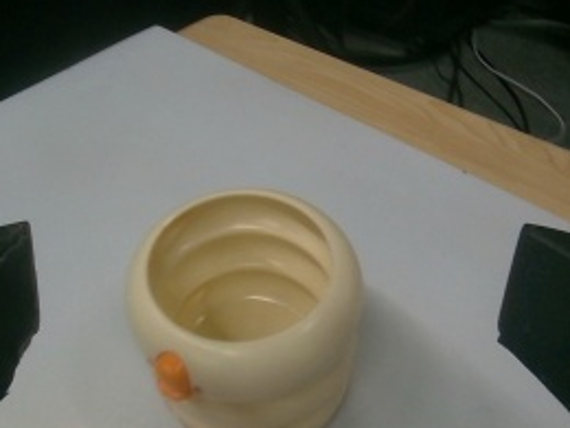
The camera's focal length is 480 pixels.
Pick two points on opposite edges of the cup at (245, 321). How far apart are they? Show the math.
True size ≈ 9.1 cm
Edge pixels: (130, 321), (358, 321)
Size in pixels = 358 − 130 = 228 px
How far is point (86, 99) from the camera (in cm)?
48.5
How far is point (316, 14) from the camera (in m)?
1.563
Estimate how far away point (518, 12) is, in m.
1.735
